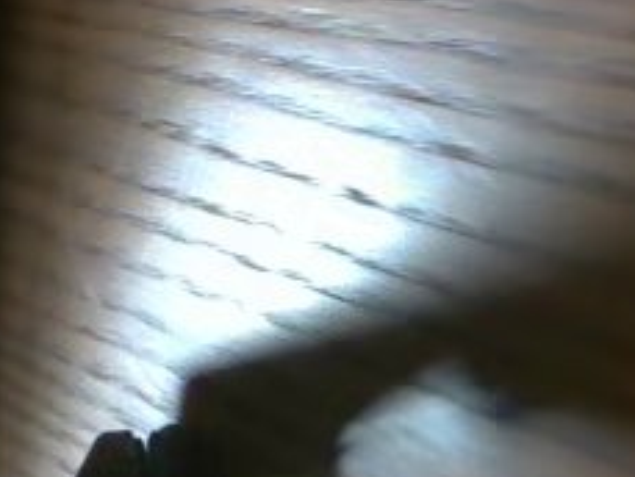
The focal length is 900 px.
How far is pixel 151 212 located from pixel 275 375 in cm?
2.1

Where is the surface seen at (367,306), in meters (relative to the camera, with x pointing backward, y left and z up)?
(-0.084, -0.004, -0.006)

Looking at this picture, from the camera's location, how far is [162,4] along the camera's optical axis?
8.3 cm

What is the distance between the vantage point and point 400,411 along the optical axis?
8.6 centimetres

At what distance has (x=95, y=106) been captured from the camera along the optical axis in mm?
91

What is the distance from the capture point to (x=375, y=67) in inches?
3.02

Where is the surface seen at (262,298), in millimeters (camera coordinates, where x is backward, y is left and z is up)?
(-89, 6, -6)

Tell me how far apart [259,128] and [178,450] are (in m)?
0.032

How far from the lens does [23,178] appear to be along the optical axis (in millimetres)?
98

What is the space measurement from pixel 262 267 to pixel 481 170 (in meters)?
0.024

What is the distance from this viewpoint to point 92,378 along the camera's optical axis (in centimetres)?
10.3

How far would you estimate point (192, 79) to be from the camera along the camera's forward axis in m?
0.085

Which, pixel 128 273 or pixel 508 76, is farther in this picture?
pixel 128 273

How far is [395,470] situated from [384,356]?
11 mm

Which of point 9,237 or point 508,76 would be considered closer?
point 508,76

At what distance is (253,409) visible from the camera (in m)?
0.094

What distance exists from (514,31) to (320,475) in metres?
0.047

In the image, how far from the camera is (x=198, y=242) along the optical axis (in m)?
0.090

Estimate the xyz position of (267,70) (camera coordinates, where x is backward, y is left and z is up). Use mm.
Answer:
(-81, 5, 15)

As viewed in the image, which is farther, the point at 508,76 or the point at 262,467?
the point at 262,467
